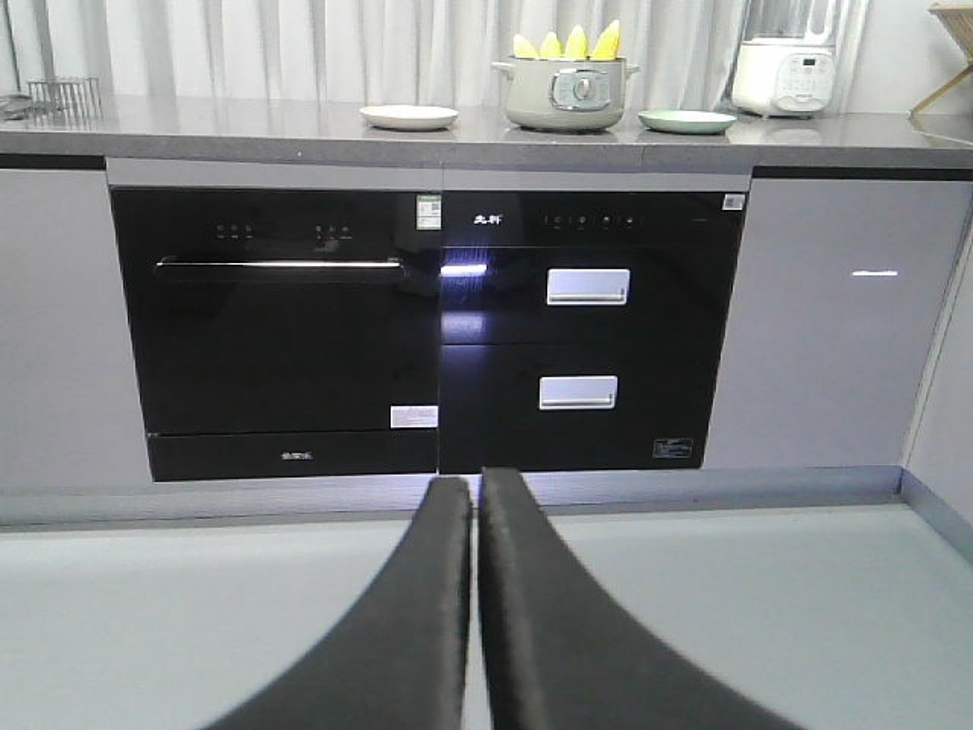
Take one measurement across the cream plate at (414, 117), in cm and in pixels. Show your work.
Actual span ≈ 17.7 cm
Edges: (364, 117), (455, 117)
Span in pixels = 455 − 364 = 91 px
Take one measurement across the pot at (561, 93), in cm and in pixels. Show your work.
Actual span ≈ 22.6 cm
Edges: (508, 93), (623, 94)
Span in pixels = √((623 − 508)² + (94 − 93)²) = 115 px
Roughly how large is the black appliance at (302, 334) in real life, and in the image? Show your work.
Actual span ≈ 58.2 cm
Edges: (133, 334), (438, 334)
Span in pixels = 438 − 133 = 305 px
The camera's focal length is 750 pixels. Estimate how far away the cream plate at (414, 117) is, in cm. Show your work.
Depth = focal length × actual span / span in pixels = 750 × 17.7 / 91 = 145.9 cm
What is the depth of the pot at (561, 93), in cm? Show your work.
Depth = focal length × actual span / span in pixels = 750 × 22.6 / 115 = 147.4 cm
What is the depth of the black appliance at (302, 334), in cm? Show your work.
Depth = focal length × actual span / span in pixels = 750 × 58.2 / 305 = 143.1 cm
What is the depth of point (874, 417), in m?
1.694
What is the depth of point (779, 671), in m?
1.289
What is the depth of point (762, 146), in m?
1.421
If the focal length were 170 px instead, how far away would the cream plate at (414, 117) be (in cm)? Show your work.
Depth = focal length × actual span / span in pixels = 170 × 17.7 / 91 = 33.1 cm
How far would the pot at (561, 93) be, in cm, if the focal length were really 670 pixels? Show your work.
Depth = focal length × actual span / span in pixels = 670 × 22.6 / 115 = 131.7 cm
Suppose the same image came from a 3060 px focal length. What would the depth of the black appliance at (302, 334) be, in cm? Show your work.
Depth = focal length × actual span / span in pixels = 3060 × 58.2 / 305 = 583.9 cm
